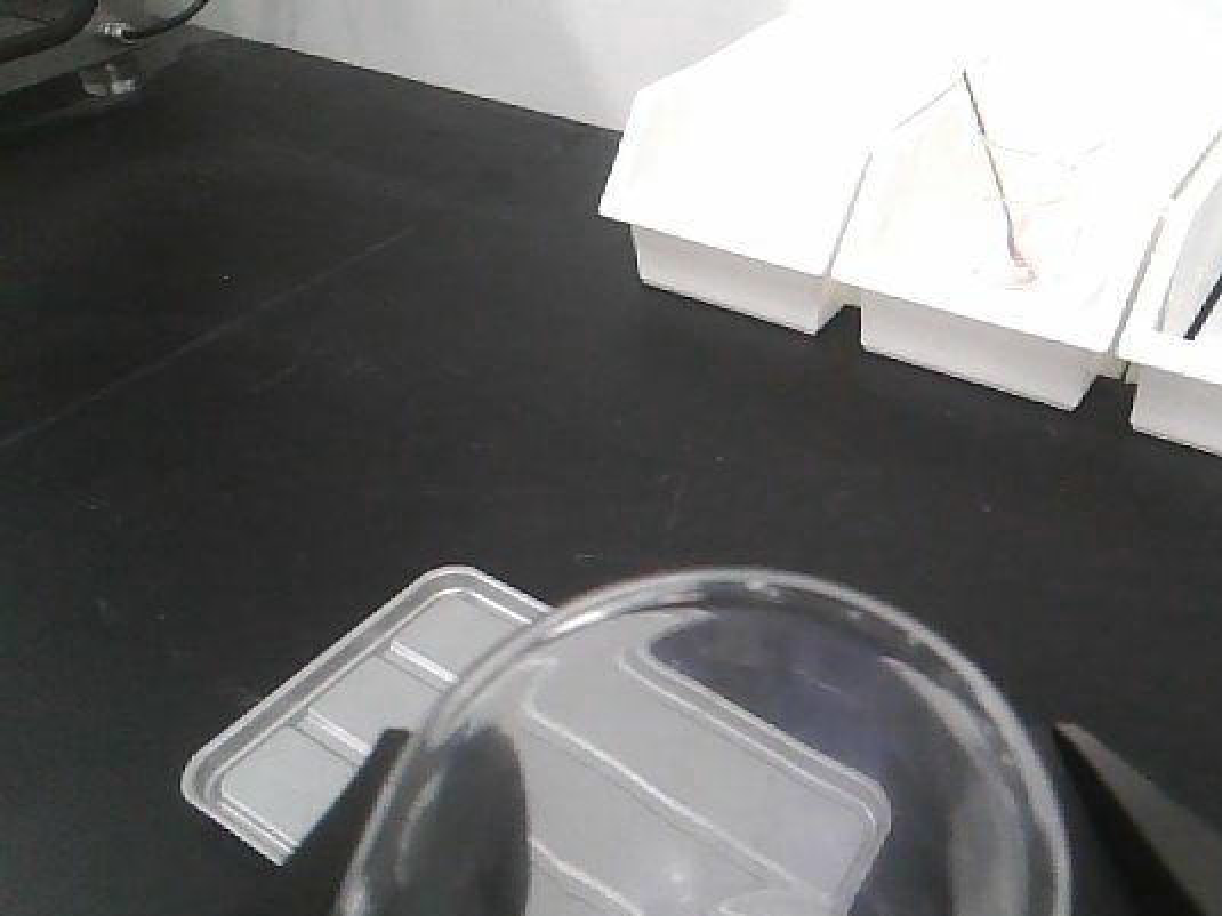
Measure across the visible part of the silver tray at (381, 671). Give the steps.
Physical size: about 14.2 cm
Edge pixels: (223, 824), (483, 573)
Size in the image = sqrt((483 - 223)^2 + (824 - 573)^2) = 361 px
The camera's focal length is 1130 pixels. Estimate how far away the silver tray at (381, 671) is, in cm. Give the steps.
Distance from the camera = focal length * physical size / size in the image = 1130 * 14.2 / 361 = 44.4 cm
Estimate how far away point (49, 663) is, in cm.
46.8
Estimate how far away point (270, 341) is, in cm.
67.0
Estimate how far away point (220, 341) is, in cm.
67.0
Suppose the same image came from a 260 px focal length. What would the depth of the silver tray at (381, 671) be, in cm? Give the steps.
Distance from the camera = focal length * physical size / size in the image = 260 * 14.2 / 361 = 10.2 cm
